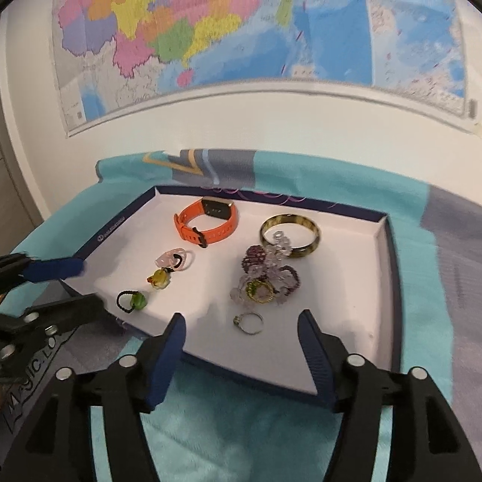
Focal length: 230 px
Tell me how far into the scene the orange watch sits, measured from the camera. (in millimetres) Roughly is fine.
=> It's roughly 259 mm from the lens.
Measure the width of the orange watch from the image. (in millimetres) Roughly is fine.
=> roughly 67 mm
